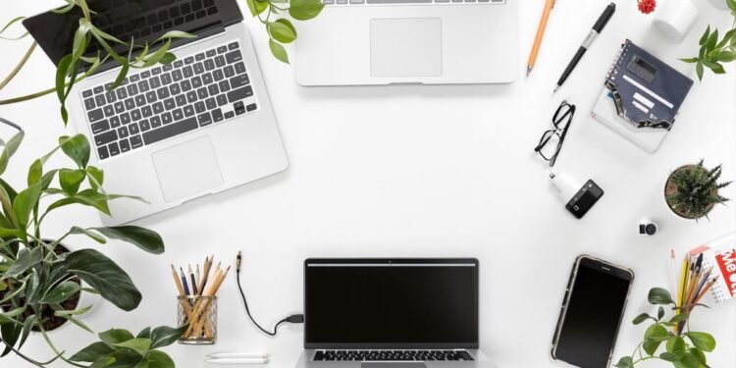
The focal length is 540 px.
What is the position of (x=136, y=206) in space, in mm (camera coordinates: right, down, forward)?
(-450, 44, 1051)

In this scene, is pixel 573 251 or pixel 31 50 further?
pixel 573 251

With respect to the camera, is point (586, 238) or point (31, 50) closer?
point (31, 50)

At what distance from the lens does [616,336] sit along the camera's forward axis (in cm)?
107

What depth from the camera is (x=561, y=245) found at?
1082mm

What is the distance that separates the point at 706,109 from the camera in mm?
1077

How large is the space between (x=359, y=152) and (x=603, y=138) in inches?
19.3

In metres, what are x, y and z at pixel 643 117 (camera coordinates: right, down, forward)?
(0.53, -0.13, 1.05)

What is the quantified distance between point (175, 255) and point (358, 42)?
56 centimetres

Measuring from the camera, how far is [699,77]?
995mm

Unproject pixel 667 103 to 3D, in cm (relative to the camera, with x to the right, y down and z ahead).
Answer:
(58, -16, 105)

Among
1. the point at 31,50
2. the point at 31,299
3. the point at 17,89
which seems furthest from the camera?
the point at 17,89

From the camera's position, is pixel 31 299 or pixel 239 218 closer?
pixel 31 299

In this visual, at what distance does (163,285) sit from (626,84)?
3.28 feet

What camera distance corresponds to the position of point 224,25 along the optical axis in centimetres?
104

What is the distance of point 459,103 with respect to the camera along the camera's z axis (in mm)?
1082

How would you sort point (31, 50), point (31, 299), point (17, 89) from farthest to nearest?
point (17, 89) > point (31, 50) > point (31, 299)

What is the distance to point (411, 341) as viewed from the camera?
3.42ft

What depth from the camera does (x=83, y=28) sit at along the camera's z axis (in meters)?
0.66

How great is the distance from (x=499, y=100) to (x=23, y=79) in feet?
3.13

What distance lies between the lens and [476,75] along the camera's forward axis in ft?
3.46

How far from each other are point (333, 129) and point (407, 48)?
216 mm

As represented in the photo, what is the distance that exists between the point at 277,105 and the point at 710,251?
903 mm
